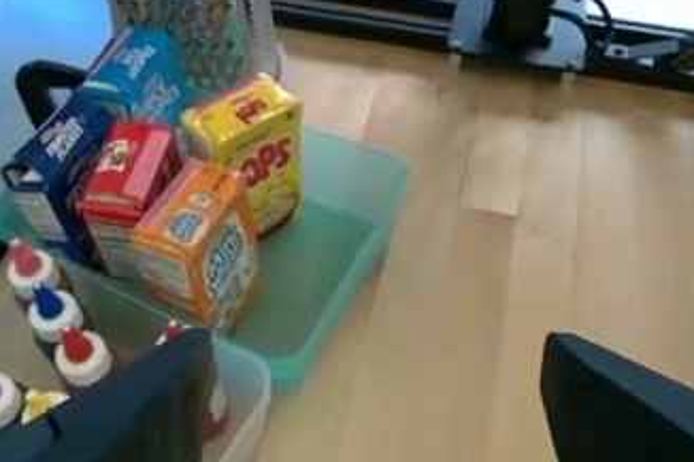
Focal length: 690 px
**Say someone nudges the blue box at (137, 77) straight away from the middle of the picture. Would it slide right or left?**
left

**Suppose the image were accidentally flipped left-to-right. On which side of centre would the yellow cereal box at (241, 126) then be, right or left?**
right

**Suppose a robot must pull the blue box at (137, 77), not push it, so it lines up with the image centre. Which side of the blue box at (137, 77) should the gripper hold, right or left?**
right

